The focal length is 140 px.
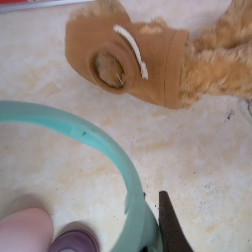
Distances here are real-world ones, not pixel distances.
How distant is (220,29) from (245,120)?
0.147 meters

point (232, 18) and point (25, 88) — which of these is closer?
point (232, 18)

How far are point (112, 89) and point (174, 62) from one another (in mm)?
78

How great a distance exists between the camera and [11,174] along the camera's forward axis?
0.254 metres

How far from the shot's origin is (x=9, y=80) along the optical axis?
30.7 cm

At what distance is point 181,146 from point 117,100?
0.136 metres

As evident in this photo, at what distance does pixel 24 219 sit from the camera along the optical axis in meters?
0.203

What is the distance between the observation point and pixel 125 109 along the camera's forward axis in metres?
0.256

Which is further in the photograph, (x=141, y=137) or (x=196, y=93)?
(x=141, y=137)

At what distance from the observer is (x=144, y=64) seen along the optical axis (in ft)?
0.537

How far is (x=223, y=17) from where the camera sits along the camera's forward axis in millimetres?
177

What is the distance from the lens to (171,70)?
0.159 metres

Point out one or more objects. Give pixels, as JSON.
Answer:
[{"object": "teal handle ring", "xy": [57, 122]}]

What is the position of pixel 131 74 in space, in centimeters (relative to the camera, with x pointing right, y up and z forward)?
(0.7, 5.1, 14.9)

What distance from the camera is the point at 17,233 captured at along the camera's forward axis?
19.0 cm

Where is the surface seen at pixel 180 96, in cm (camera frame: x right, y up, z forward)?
(7.8, 3.8, 18.6)

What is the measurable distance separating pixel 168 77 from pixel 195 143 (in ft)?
0.391

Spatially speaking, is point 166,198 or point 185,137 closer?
point 166,198
